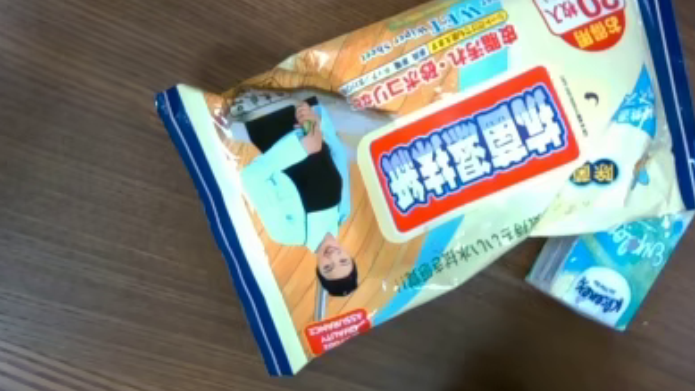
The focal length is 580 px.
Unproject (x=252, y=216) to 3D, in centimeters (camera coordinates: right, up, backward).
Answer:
(-3.9, -0.9, -23.3)

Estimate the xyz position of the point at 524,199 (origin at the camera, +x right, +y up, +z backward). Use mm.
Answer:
(75, -2, -258)

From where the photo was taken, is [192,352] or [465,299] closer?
[192,352]

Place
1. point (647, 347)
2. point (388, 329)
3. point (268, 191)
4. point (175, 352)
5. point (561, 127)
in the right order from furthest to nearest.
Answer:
point (647, 347), point (388, 329), point (175, 352), point (561, 127), point (268, 191)

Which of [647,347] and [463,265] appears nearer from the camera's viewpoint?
[463,265]

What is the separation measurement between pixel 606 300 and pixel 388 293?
117 millimetres

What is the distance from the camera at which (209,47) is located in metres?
0.254

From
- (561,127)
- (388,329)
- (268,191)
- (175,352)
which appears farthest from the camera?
(388,329)

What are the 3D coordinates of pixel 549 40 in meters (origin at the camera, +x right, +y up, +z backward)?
(0.082, 0.063, -0.249)

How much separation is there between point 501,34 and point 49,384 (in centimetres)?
25.9

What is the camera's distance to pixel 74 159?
0.811 feet

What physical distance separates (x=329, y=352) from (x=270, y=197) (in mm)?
103

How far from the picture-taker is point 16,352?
255 mm

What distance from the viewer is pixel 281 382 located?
0.290 meters

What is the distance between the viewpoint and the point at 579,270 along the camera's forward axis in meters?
0.288

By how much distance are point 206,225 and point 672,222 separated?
0.224 m

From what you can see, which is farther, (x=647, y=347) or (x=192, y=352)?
(x=647, y=347)

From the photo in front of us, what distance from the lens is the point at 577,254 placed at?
11.27 inches

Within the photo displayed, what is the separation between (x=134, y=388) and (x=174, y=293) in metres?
0.053

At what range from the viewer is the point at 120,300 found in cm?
26.3

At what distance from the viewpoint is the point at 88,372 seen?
26.5cm

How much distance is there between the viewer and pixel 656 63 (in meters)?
0.264

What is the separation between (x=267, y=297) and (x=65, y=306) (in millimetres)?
98
